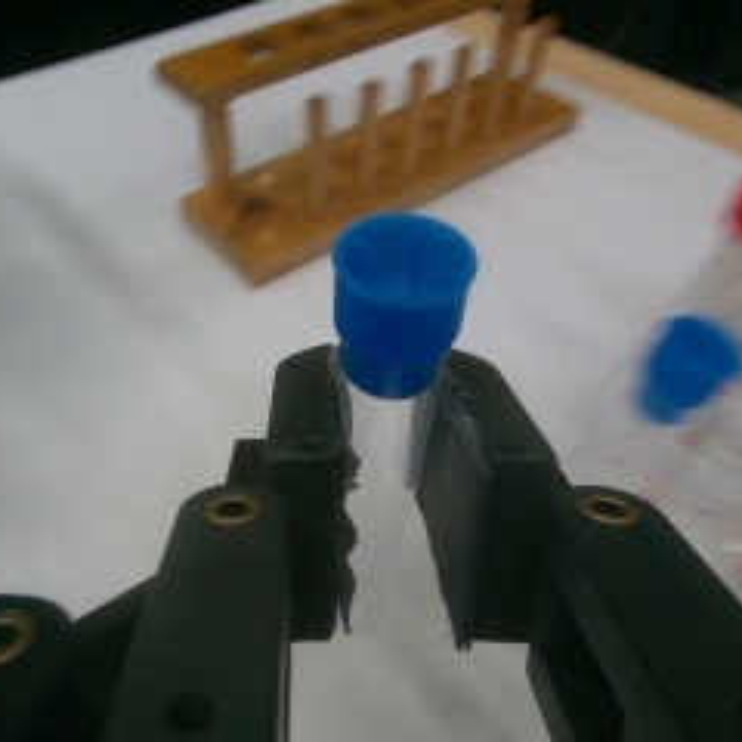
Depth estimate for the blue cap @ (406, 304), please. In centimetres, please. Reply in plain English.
The depth of the blue cap @ (406, 304) is 6.0 centimetres.

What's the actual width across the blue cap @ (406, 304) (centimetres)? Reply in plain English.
The width of the blue cap @ (406, 304) is 1.2 centimetres.

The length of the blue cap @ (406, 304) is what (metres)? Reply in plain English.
The longest side of the blue cap @ (406, 304) is approximately 0.019 metres.

